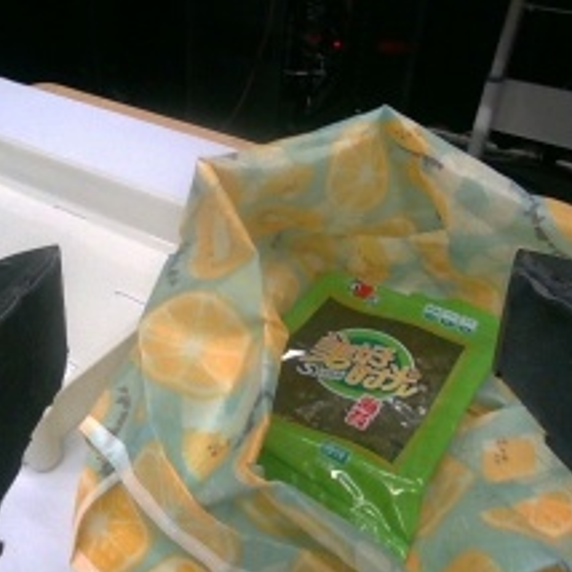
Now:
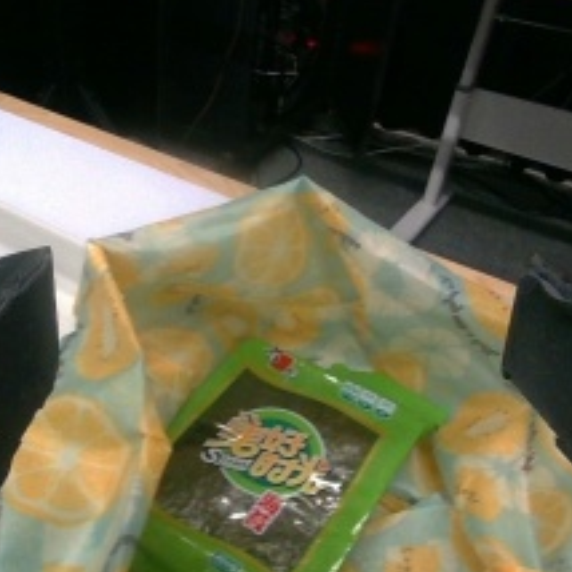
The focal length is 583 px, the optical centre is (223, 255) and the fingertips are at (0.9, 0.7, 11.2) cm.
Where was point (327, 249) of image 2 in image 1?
[406, 178]
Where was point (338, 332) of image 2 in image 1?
[408, 272]
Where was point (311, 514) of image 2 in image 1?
[408, 412]
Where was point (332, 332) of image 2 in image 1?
[403, 272]
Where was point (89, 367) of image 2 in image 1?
[203, 272]
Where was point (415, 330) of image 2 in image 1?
[495, 248]
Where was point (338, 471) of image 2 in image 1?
[428, 378]
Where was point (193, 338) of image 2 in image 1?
[280, 267]
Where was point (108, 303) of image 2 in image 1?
[220, 212]
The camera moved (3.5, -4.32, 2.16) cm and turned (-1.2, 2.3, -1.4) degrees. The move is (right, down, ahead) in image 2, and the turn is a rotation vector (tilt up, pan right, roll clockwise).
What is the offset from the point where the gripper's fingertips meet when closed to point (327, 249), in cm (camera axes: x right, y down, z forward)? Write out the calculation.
Same point in image 1: (406, 178)
Lens distortion: small
With the camera's turn undone = (406, 178) rotated by (1.2, -2.3, 1.4) degrees = (383, 171)
Parallax in y = 171 - 249 = -78 px
Pixels from centre = 171 - 255 = -84 px
Depth = (focal length × move down - pixels from centre × move ahead) / parallax = (583 × (-4.32) - (-84) × 2.16) / (-78) = (-2518.56 - (-181.44)) / (-78) = -2337.12 / (-78) = 30.0 cm
Right of the camera = (x - centre x) × depth / focal length = (327 - 223) × 30.0 / 583 = 5.4 cm
Down from the camera = (y - centre y) × depth / focal length = (249 - 255) × 30.0 / 583 = -0.3 cm
From the fingertips = (right, down, depth) - fingertips = (5.4, -0.3, 30.0) - (0.9, 0.7, 11.2) = (4.5, -1.0, 18.8) cm
Would the fingertips close on that exact spot? no
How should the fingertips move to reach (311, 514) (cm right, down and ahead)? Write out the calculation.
Same point in image 1: (408, 412)
Lens distortion: small
With the camera's turn undone = (408, 412) rotated by (1.2, -2.3, 1.4) degrees = (378, 401)
Parallax in y = 401 - 514 = -113 px
Pixels from centre = 401 - 255 = 146 px
Depth = (focal length × move down - pixels from centre × move ahead) / parallax = (583 × (-4.32) - 146 × 2.16) / (-113) = (-2518.56 - 315.36) / (-113) = -2833.92 / (-113) = 25.1 cm
Right of the camera = (x - centre x) × depth / focal length = (311 - 223) × 25.1 / 583 = 3.8 cm
Down from the camera = (y - centre y) × depth / focal length = (514 - 255) × 25.1 / 583 = 11.2 cm
From the fingertips = (right, down, depth) - fingertips = (3.8, 11.2, 25.1) - (0.9, 0.7, 11.2) = (2.9, 10.5, 13.9) cm
Would the fingertips close on that exact spot? no
